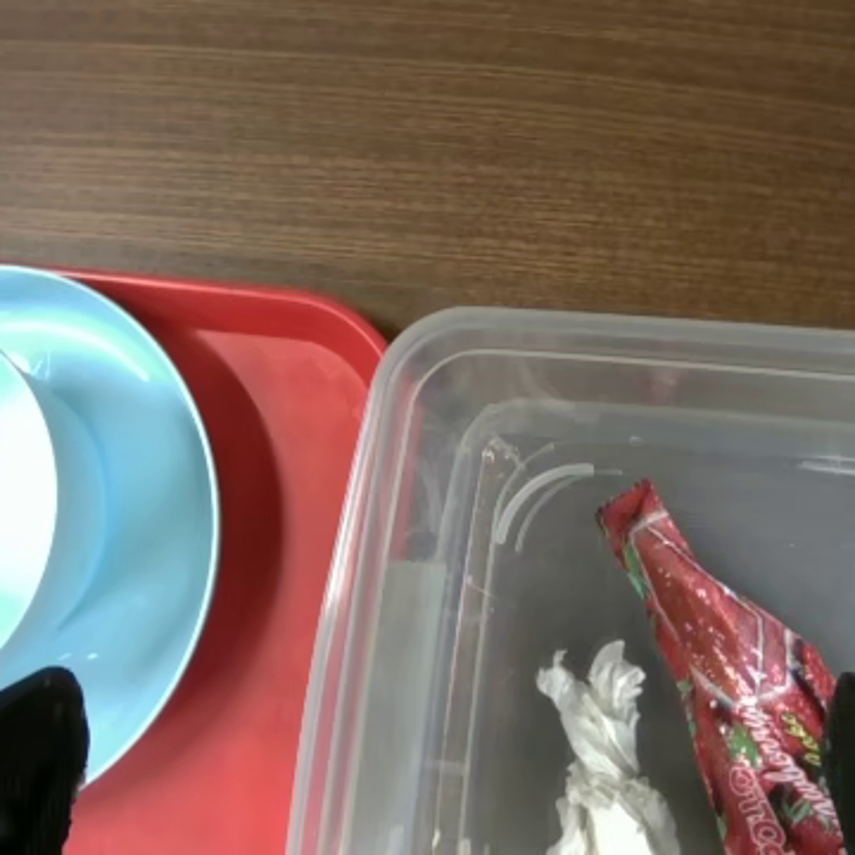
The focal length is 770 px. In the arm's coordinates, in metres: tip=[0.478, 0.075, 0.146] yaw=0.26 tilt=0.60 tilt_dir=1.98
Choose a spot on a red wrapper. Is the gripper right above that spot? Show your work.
Red wrapper: at (749, 668)
Where the gripper would land: (504, 615)
Gap right in the image ≈ 0.069 m
Gap up in the image ≈ -0.012 m
Image right, in the arm's axes = (cos(yaw), sin(yaw)) = (cos(0.26), sin(0.26)) = (0.966, 0.257)
Image up, in the arm's axes = (-sin(yaw), cos(yaw)) = (-0.257, 0.966)
Move = gap right × image right + gap up × image up = 0.069 × (0.966, 0.257) + (-0.012) × (-0.257, 0.966) = (0.070, 0.006) m
Goal = tip + move = (0.478, 0.075) + (0.070, 0.006) = (0.548, 0.081) m
Distance to move = √(0.070² + 0.006²) = 0.070 m
Lined up (within 0.02 m)? 0.070 ≥ 0.02, so no
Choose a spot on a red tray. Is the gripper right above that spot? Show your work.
Red tray: at (274, 352)
Where the gripper would land: (504, 615)
Gap right in the image ≈ -0.079 m
Gap up in the image ≈ 0.087 m
Image right, in the arm's axes = (cos(yaw), sin(yaw)) = (cos(0.26), sin(0.26)) = (0.966, 0.257)
Image up, in the arm's axes = (-sin(yaw), cos(yaw)) = (-0.257, 0.966)
Move = gap right × image right + gap up × image up = -0.079 × (0.966, 0.257) + 0.087 × (-0.257, 0.966) = (-0.099, 0.064) m
Goal = tip + move = (0.478, 0.075) + (-0.099, 0.064) = (0.379, 0.139) m
Distance to move = √((-0.099)² + 0.064²) = 0.118 m
Lined up (within 0.02 m)? 0.118 ≥ 0.02, so no
